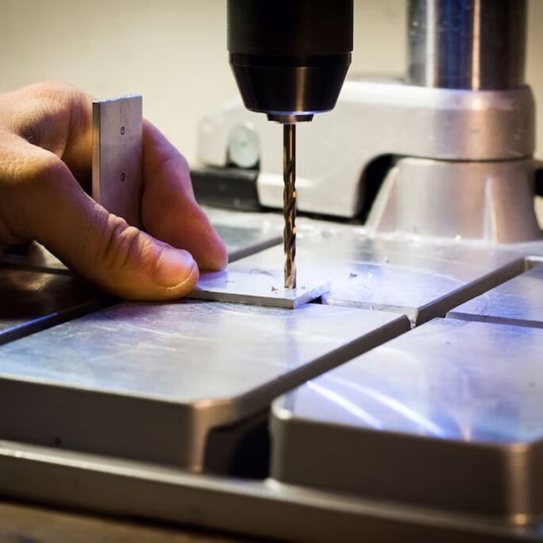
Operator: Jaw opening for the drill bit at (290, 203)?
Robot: I'd estimate 0.4 centimeters.
